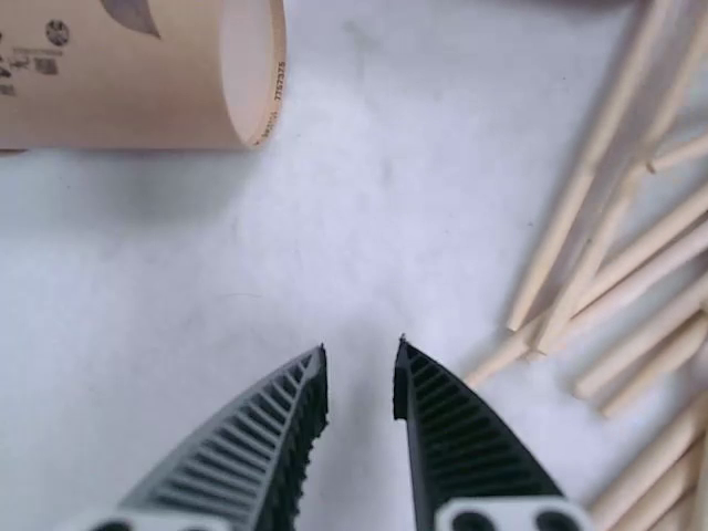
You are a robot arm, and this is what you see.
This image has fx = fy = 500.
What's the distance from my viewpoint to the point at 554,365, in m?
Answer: around 0.141 metres
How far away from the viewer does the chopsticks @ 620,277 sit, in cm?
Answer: around 13.6 centimetres
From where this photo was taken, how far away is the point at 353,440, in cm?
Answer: around 14.9 centimetres
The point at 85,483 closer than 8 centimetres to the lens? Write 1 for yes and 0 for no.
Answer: 0
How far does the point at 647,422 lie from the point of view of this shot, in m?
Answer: around 0.134 metres
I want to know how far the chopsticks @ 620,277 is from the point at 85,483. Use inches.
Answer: around 7.0 inches
